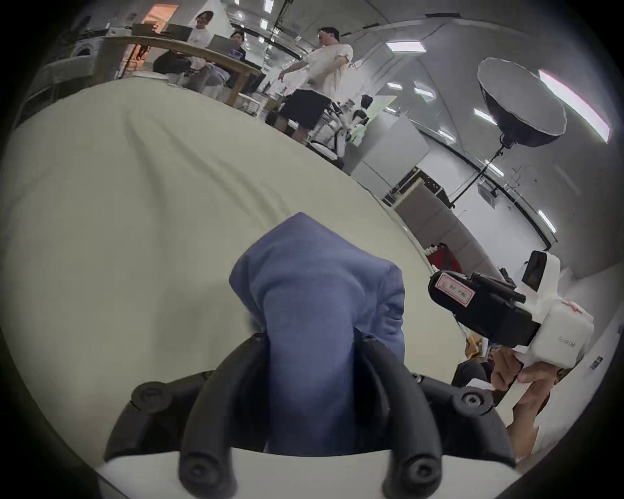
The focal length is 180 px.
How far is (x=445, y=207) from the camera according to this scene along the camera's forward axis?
3.674 ft

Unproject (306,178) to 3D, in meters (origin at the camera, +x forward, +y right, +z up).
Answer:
(0.507, -0.018, 0.205)

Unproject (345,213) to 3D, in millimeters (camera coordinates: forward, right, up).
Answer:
(513, 92, 102)

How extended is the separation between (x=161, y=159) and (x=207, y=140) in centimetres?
15.4

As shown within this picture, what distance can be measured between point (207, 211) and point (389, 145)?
3550mm

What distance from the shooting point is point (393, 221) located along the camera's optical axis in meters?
1.06

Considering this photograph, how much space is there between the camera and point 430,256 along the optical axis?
105.1 centimetres

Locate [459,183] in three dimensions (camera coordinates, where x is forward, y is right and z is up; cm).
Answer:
(509.5, 534.2, 243.3)

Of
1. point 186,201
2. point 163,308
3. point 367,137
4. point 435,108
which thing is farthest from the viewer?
point 435,108

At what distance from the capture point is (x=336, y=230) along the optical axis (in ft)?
1.29

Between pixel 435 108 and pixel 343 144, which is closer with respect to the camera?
pixel 343 144

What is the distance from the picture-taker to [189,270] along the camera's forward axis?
5.53 inches

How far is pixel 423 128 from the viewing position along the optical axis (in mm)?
6520

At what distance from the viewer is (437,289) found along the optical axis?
0.502 feet

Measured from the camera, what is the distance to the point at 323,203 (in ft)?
1.50

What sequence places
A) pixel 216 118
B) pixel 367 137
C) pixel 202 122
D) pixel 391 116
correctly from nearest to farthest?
1. pixel 202 122
2. pixel 216 118
3. pixel 391 116
4. pixel 367 137

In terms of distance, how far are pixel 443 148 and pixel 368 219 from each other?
8.33 metres

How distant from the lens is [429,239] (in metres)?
1.18

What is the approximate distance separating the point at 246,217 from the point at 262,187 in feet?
0.34

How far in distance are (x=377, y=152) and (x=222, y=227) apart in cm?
348.7

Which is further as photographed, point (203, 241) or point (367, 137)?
point (367, 137)

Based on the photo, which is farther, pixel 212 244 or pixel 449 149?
pixel 449 149

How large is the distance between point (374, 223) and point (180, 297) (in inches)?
26.22
